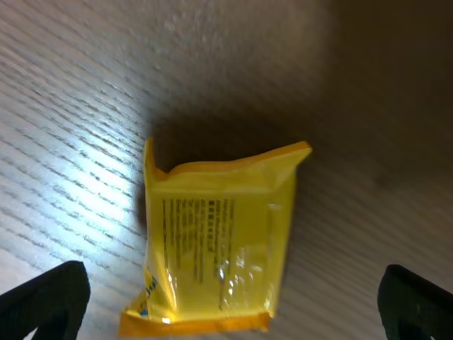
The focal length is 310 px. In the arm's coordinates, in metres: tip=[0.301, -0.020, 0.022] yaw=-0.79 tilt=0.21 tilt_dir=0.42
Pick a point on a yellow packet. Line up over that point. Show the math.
Yellow packet: pixel (220, 202)
Where the gripper would land: (227, 266)
Offset right in the image ≈ -0.003 m
Offset up in the image ≈ 0.023 m
Image right, in the arm's axes = (cos(yaw), sin(yaw)) = (cos(-0.79), sin(-0.79)) = (0.704, -0.710)
Image up, in the arm's axes = (-sin(yaw), cos(yaw)) = (0.710, 0.704)
Move = offset right × image right + offset up × image up = -0.003 × (0.704, -0.710) + 0.023 × (0.710, 0.704) = (0.014, 0.018) m
Target = tip + move = (0.301, -0.020) + (0.014, 0.018) = (0.315, -0.002) m
Length of the move = √(0.014² + 0.018²) = 0.023 m
Lined up already (within 0.02 m)? 0.023 ≥ 0.02, so no
